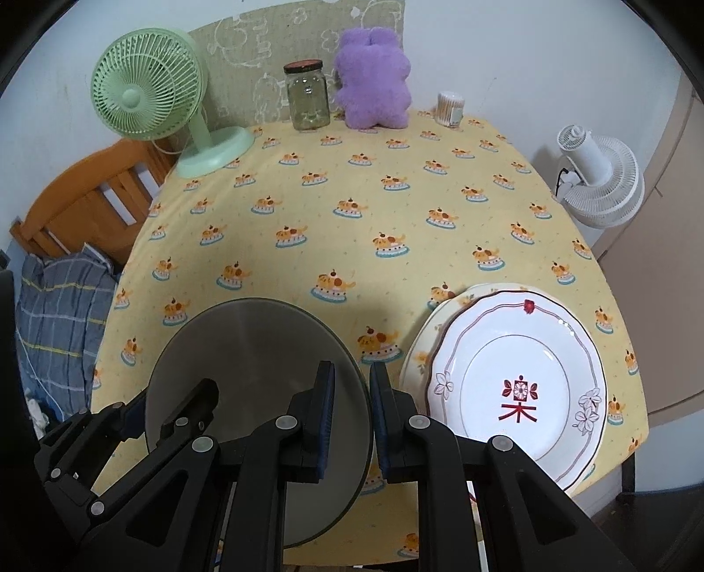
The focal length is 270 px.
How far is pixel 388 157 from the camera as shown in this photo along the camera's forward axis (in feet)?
1.260

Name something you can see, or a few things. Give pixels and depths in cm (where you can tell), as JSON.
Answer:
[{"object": "white fan", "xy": [599, 176]}, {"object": "bowl", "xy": [255, 348], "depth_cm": 14.7}, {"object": "glass jar", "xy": [308, 97]}, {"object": "cotton-swab tub", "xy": [451, 108], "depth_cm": 41.0}, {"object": "cream floral plate", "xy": [462, 304], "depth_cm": 21.1}, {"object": "purple plush toy", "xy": [374, 79], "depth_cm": 35.5}]

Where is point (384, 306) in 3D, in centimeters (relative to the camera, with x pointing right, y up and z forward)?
(3.3, -0.4, 26.0)

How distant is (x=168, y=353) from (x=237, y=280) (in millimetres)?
169

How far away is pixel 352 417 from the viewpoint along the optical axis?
0.112m

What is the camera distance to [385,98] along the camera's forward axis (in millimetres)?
377

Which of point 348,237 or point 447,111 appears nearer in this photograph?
point 348,237

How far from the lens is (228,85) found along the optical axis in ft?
1.285

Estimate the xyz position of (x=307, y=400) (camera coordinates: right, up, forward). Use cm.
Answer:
(-1.5, -3.6, 9.3)

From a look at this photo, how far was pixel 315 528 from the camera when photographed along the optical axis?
0.274ft

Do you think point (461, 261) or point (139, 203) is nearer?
point (461, 261)

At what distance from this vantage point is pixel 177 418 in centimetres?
10.0

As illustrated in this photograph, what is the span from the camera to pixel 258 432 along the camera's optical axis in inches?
2.85

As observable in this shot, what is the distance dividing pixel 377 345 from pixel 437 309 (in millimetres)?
63

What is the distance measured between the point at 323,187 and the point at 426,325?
0.249m

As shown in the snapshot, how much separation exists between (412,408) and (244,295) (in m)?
0.234

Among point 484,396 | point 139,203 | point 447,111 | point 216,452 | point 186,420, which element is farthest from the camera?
point 139,203

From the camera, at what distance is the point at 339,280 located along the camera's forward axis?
0.276m
